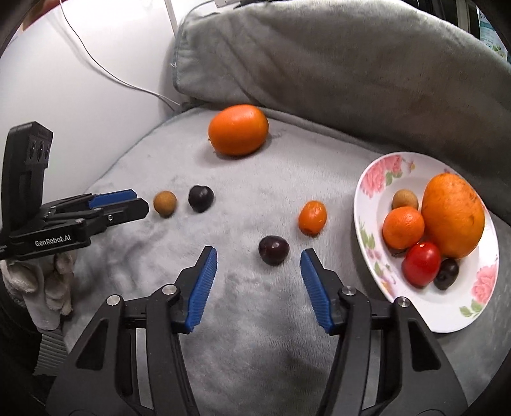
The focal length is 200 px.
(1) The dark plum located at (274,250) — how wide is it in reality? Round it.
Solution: 1 inch.
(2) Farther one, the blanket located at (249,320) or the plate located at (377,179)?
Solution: The plate.
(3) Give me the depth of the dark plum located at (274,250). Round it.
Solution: 6 inches.
